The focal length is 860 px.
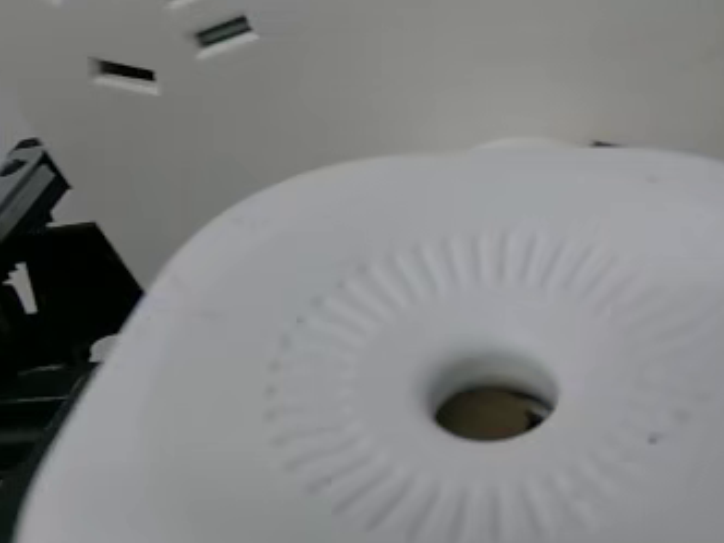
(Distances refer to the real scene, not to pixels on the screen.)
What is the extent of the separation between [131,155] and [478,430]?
2.20 inches

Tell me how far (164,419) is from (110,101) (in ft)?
0.152

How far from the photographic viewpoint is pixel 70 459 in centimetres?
6.4

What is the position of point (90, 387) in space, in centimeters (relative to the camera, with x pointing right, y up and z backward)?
(-2.1, -0.9, -6.9)

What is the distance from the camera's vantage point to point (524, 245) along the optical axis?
0.070m

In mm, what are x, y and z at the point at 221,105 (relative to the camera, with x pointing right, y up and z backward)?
(-15, 18, -95)

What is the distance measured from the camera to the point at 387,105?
3.62 inches

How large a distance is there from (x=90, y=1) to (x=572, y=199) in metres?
0.053

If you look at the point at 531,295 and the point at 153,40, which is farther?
the point at 153,40

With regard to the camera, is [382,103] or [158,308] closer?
[158,308]

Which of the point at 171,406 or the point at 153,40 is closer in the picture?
the point at 171,406

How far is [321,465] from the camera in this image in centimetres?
6.0

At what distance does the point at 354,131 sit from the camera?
94 mm

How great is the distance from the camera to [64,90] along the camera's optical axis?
0.096 metres

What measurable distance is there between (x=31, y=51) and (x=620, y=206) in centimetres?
6.4

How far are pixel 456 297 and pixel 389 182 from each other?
0.014 meters

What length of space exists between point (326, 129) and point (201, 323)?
1.36 inches

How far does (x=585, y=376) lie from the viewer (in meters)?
0.062

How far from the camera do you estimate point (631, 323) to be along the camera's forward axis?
64 millimetres

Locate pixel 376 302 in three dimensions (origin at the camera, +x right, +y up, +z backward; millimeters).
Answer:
(1, -2, -68)

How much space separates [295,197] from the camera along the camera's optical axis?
2.96 inches
